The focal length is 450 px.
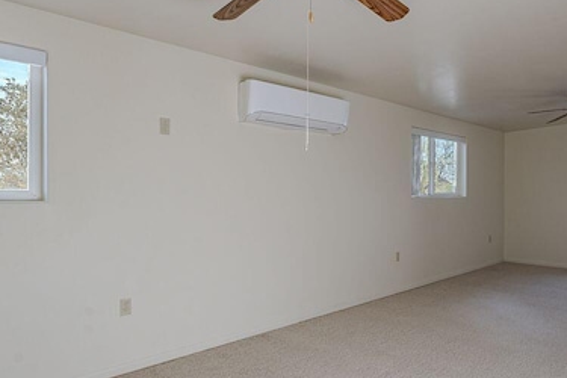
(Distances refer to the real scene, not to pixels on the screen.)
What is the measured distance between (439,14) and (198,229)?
7.41 ft

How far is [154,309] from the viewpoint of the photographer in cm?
332

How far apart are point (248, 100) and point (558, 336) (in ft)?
10.4

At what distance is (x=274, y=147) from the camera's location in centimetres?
401

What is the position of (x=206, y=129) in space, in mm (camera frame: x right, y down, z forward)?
(-574, -460, 3583)

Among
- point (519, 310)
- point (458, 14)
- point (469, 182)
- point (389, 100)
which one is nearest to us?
point (458, 14)

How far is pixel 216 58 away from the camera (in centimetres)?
365

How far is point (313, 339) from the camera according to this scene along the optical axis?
3683mm

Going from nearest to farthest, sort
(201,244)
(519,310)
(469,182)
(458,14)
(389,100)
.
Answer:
(458,14) → (201,244) → (519,310) → (389,100) → (469,182)

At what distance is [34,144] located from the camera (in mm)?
2918

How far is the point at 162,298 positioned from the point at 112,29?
73.3 inches

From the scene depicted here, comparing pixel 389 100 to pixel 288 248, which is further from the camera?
pixel 389 100

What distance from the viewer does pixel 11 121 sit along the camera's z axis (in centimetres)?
288

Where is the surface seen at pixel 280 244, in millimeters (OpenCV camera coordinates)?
(-9, 493, 4057)

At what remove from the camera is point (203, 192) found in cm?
356

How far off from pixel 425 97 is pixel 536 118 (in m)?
2.22

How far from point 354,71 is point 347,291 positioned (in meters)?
2.22

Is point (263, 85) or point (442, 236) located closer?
point (263, 85)

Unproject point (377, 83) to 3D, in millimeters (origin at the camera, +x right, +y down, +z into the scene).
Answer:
(922, -1020, 4306)

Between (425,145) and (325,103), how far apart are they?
2.28m

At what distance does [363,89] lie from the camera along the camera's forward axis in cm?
458

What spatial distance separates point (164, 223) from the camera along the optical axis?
11.0 ft

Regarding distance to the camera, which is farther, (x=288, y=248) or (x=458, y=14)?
(x=288, y=248)
